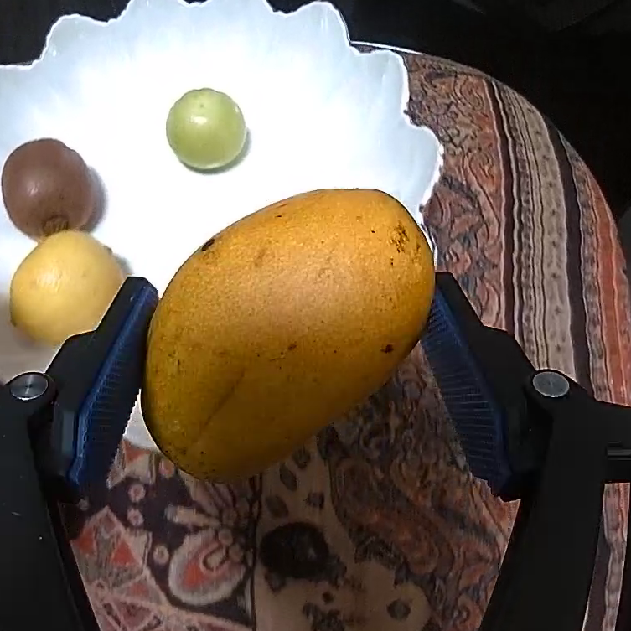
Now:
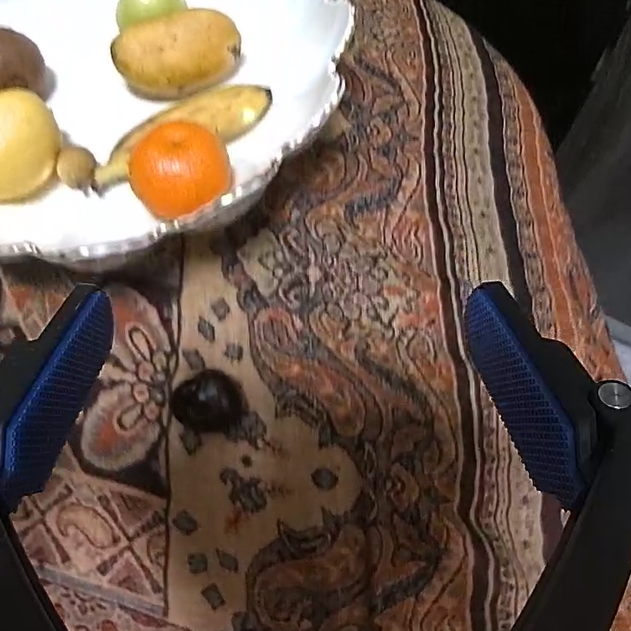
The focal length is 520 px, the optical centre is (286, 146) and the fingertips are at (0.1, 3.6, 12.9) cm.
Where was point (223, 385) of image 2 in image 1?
[310, 538]
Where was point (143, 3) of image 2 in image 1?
[197, 124]
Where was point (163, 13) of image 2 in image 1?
[219, 135]
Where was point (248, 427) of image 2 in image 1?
[329, 569]
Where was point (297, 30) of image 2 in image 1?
[372, 153]
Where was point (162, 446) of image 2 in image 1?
[248, 585]
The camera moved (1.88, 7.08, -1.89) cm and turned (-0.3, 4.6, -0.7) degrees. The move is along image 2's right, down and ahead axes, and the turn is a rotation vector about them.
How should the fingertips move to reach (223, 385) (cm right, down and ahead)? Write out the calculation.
In image 1: (310, 538)
Lens distortion: too large to triangulate
Depth by eye ≈ 19.2 cm
Right of the camera ≈ -2.5 cm
Down from the camera ≈ 9.6 cm
From the fingertips = (right, down, depth) − fingertips = (-2.5, 9.6, 19.2) − (0.1, 3.6, 12.9) = (-2.6, 6.0, 6.3) cm
Would closing now pinch that exact spot? no
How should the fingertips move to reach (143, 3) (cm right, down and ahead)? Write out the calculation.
In image 1: (197, 124)
Lens distortion: small
Corrected for the turn = (197, 124) rotated by (0.3, -4.6, 0.7) degrees = (154, 120)
Parallax in y = 120 − 3 = 117 px
Pixels from centre = 120 − 146 = -26 px
Depth = (focal length × move down − pixels from centre × move ahead) / parallax = (520 × 7.08 − (-26) × (-1.89)) / 117 = (3681.6 − 49.14) / 117 = 3632.46 / 117 = 31.0 cm
Right of the camera ≈ -9.0 cm
Down from the camera ≈ -9.0 cm
From the fingertips = (right, down, depth) − fingertips = (-9.0, -9.0, 31.0) − (0.1, 3.6, 12.9) = (-9.1, -12.6, 18.1) cm
Would closing now pinch that exact spot? no
